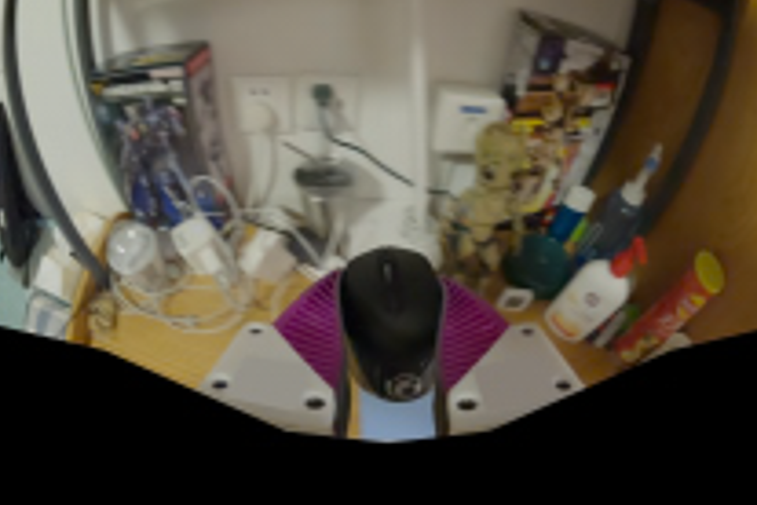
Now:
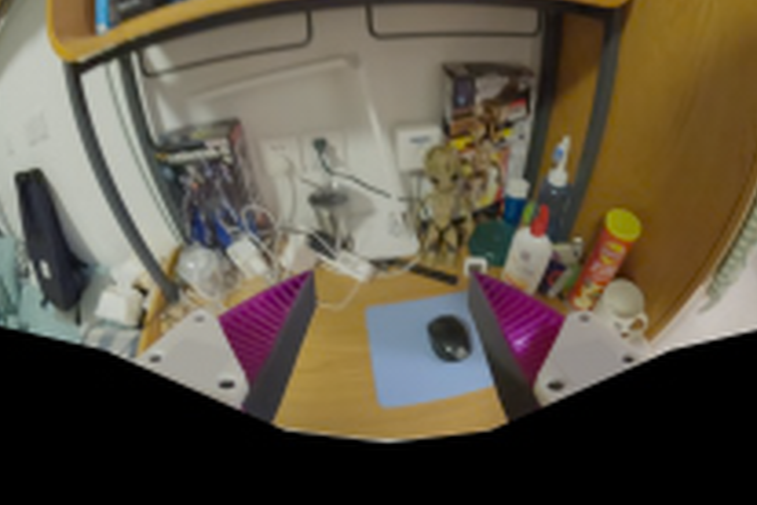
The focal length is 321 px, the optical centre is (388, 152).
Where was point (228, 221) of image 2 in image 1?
[177, 191]
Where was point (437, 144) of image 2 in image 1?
[496, 121]
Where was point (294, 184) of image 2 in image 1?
[275, 149]
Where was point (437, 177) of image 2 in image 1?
[491, 169]
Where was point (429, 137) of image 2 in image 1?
[487, 109]
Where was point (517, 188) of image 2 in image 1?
[580, 198]
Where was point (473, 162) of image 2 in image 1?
[535, 155]
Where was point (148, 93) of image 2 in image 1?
[100, 0]
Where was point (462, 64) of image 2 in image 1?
[545, 17]
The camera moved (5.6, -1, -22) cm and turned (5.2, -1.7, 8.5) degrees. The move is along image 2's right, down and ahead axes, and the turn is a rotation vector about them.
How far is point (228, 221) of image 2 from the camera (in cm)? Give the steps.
Same point in image 1: (177, 191)
Lens distortion: too large to triangulate
Estimated depth ≈ 62.6 cm
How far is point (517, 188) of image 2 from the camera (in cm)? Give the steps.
Same point in image 1: (580, 198)
Lens distortion: too large to triangulate
Estimated depth ≈ 65.4 cm
